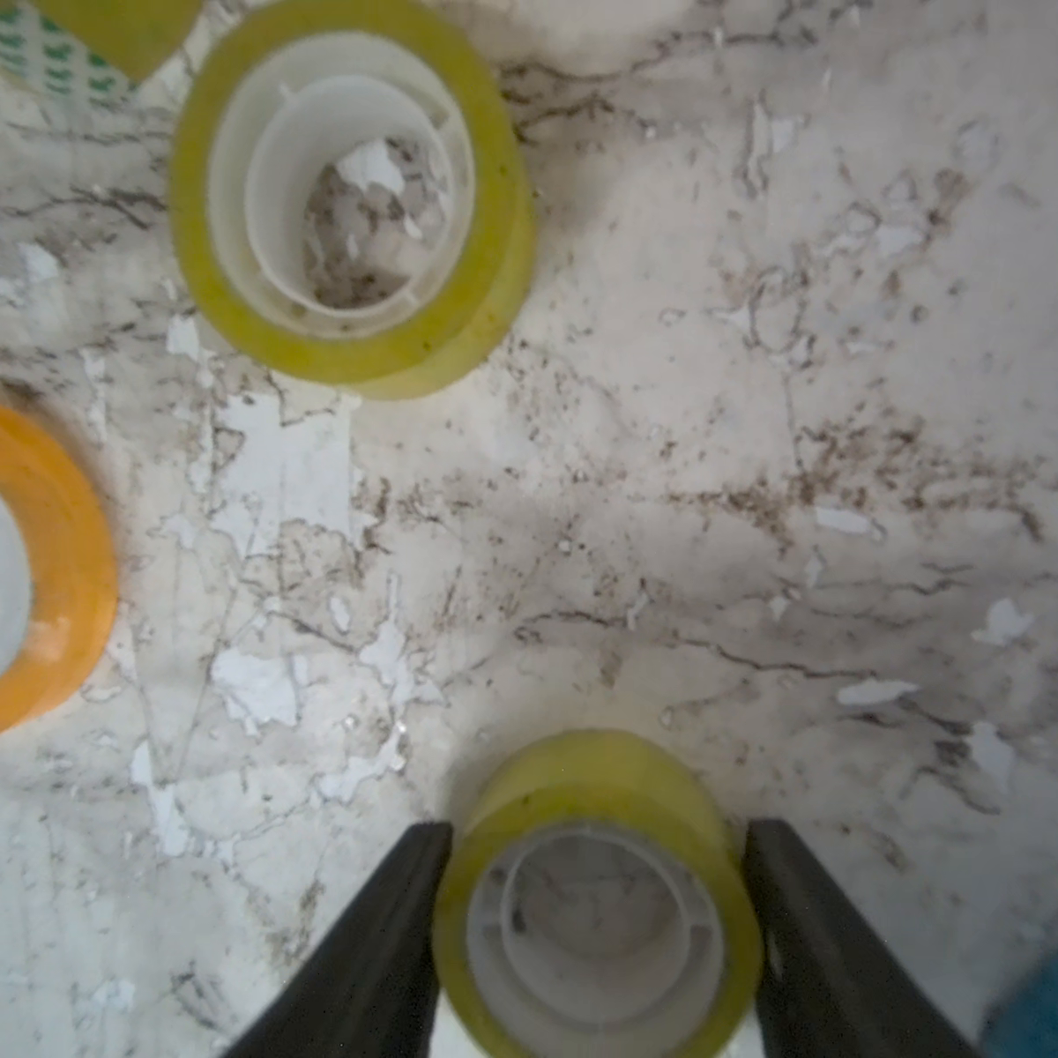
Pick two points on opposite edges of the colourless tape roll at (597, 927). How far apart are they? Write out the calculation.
Actual span ≈ 4.2 cm
Opposite edges: (438, 894), (747, 894)
Span in pixels = 747 - 438 = 309 px
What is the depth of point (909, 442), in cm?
9.0
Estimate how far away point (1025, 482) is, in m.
0.09
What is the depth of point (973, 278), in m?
0.09
